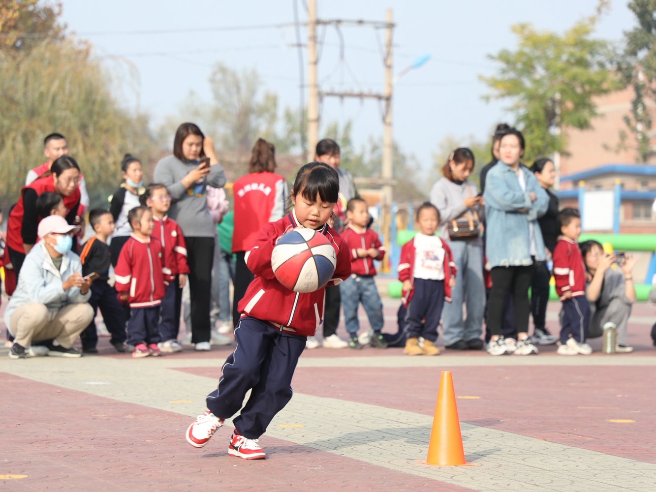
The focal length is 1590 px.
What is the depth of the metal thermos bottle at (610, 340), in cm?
1901.6
